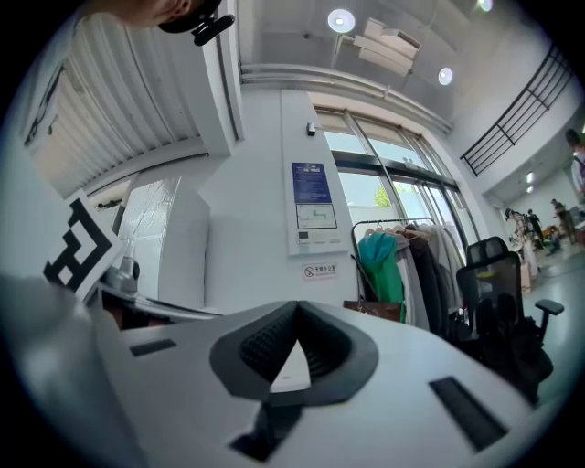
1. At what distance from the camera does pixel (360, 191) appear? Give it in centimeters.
169.7 centimeters
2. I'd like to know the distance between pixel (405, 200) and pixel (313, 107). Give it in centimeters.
206.4 centimeters
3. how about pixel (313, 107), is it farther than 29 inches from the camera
Yes
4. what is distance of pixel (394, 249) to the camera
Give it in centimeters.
78.7 centimeters
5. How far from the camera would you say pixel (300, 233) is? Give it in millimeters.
956 millimeters
